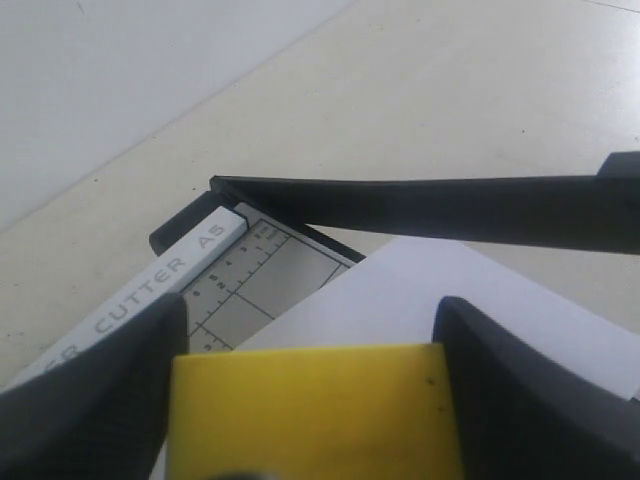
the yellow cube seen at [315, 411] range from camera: 9.4 centimeters
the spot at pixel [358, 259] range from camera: 22.7 centimeters
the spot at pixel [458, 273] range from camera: 21.6 centimeters
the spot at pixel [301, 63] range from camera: 42.9 centimeters
